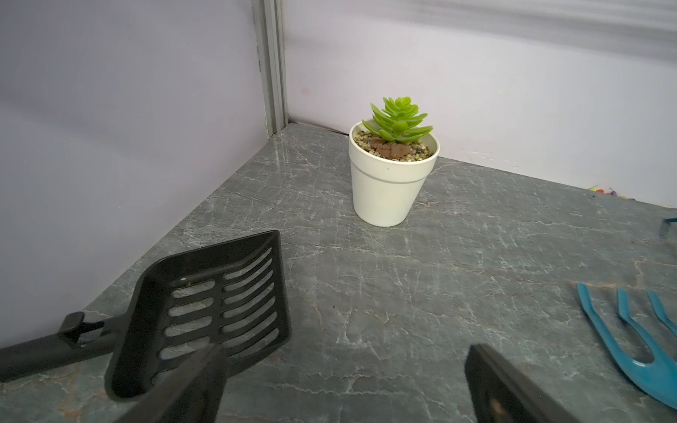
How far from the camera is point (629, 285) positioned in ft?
0.849

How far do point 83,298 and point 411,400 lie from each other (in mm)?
292

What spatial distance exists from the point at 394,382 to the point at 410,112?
0.716ft

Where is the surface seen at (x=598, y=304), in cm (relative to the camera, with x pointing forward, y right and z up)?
(24.1, 24.8, -8.3)

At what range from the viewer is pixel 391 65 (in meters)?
0.391

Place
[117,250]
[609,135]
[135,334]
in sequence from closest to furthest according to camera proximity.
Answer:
[135,334], [117,250], [609,135]

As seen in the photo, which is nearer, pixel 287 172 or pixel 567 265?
pixel 567 265

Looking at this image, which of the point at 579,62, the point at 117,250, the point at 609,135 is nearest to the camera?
the point at 117,250

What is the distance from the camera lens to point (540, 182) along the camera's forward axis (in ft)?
1.260

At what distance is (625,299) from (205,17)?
0.525 m

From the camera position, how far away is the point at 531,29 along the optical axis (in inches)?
12.67

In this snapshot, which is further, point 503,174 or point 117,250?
point 503,174

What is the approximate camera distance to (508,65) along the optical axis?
349 mm

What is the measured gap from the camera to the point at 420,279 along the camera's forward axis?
250 millimetres

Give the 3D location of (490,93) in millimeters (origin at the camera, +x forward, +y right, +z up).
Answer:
(372, 222, 161)

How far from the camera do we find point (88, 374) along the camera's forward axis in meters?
0.180

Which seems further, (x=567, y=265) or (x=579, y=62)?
(x=579, y=62)

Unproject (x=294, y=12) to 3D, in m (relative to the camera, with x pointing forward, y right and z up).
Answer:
(0.392, -0.066, 0.283)

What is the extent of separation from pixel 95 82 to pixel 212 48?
14.7 cm

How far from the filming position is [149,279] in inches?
8.17

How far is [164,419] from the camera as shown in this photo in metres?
0.071

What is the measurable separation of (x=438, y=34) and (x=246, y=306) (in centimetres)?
39.6

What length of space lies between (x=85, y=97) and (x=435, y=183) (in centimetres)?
38.1
